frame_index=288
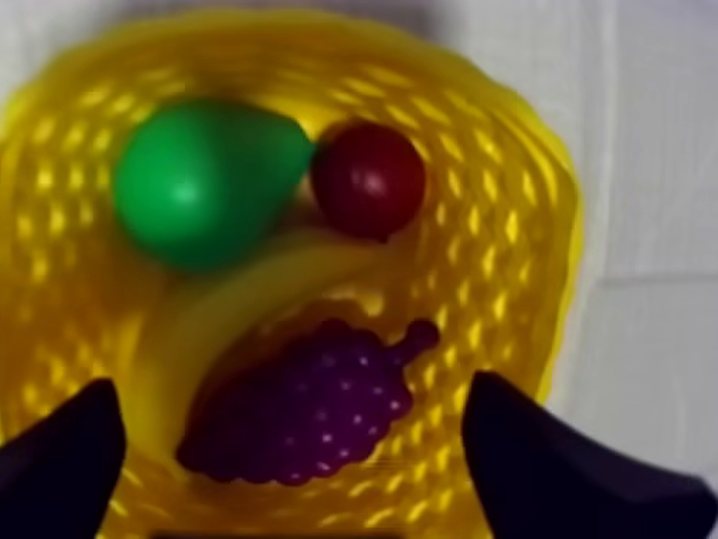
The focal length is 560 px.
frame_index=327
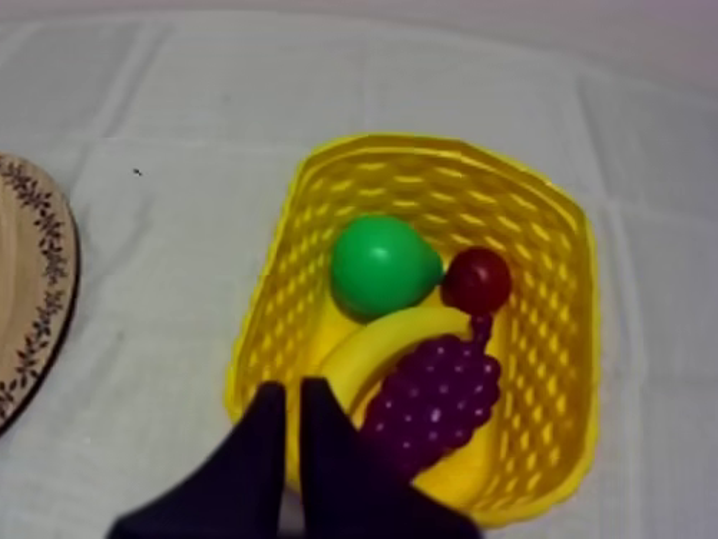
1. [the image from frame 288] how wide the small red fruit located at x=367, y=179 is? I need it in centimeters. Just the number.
4.5
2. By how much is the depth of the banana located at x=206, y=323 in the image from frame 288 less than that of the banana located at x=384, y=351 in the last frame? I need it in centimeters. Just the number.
10.3
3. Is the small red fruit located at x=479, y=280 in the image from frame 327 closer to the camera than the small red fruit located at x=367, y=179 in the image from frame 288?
No.
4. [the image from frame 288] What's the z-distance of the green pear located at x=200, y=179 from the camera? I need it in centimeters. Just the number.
18.7
